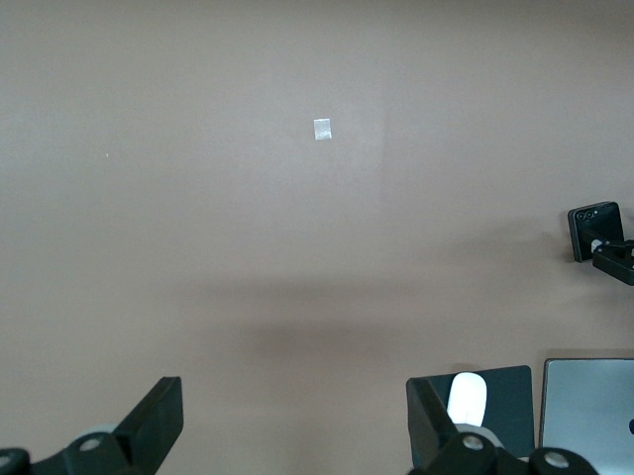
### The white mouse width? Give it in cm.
6.1 cm

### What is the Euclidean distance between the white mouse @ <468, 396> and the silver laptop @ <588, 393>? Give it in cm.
20.3 cm

